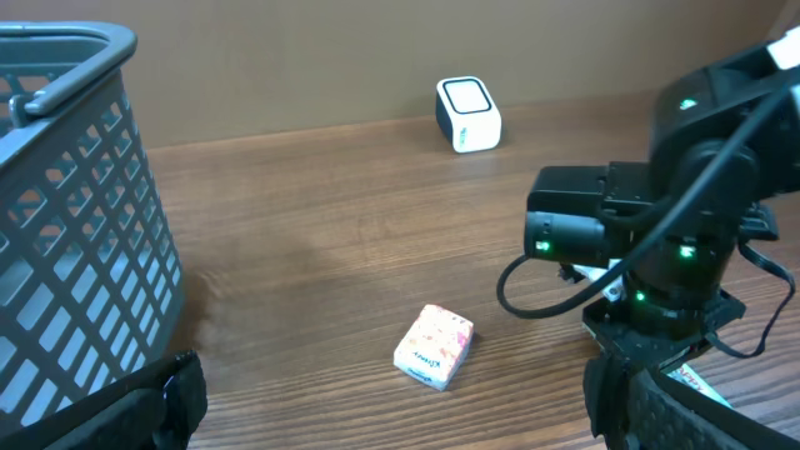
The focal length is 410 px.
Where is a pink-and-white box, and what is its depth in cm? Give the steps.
Position in the image: (431, 350)
Endpoints: (414, 378), (455, 314)
Apparent size = sqrt((455 - 414)^2 + (378 - 314)^2) = 76 px
True size: about 7.8 cm
Distance = focal length * true size / apparent size = 410 * 7.8 / 76 = 42.1 cm
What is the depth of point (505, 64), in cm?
78.6
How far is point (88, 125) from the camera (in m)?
0.27
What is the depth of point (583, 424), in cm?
36.6
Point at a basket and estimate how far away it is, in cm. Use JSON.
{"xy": [90, 263], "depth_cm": 27.7}
